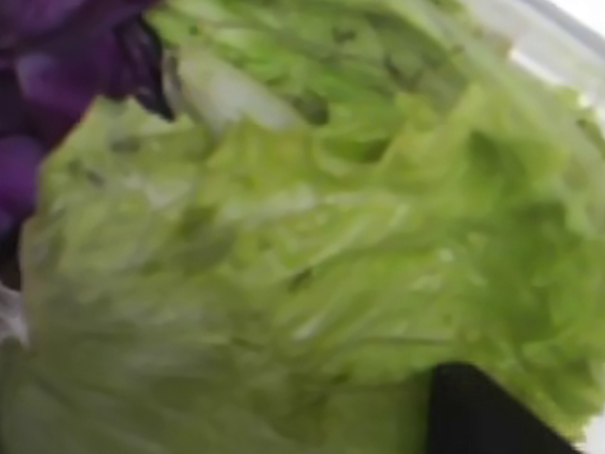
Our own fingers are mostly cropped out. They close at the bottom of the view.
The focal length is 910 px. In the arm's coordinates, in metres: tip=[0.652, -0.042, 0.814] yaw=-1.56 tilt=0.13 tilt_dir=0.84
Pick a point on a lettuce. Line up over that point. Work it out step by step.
Lettuce: pixel (349, 307)
Spot straight below the gripper: (202, 435)
Gap right in the image ≈ 0.018 m
Gap up in the image ≈ 0.020 m
Image right, in the arm's axes = (cos(yaw), sin(yaw)) = (cos(-1.56), sin(-1.56)) = (0.011, -1.000)
Image up, in the arm's axes = (-sin(yaw), cos(yaw)) = (1.000, 0.011)
Move = gap right × image right + gap up × image up = 0.018 × (0.011, -1.000) + 0.020 × (1.000, 0.011) = (0.020, -0.018) m
Goal = tip + move = (0.652, -0.042) + (0.020, -0.018) = (0.672, -0.060) m
Length of the move = √(0.020² + (-0.018)²) = 0.027 m
Already lined up (within 0.02 m)? 0.027 ≥ 0.02, so no
